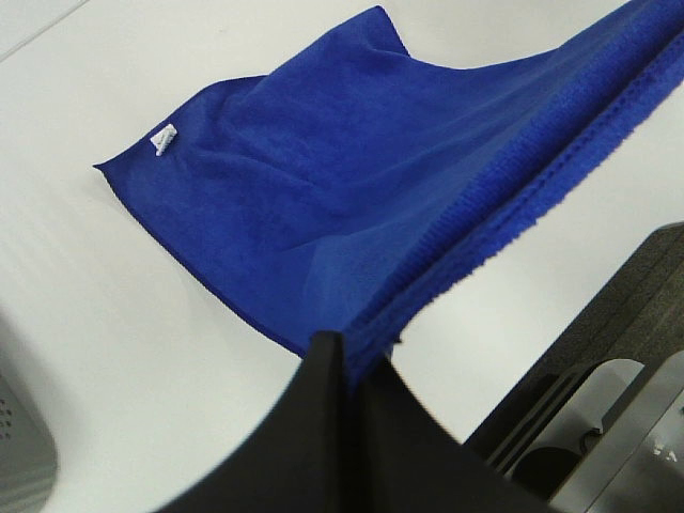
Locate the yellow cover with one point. no yellow cover in view
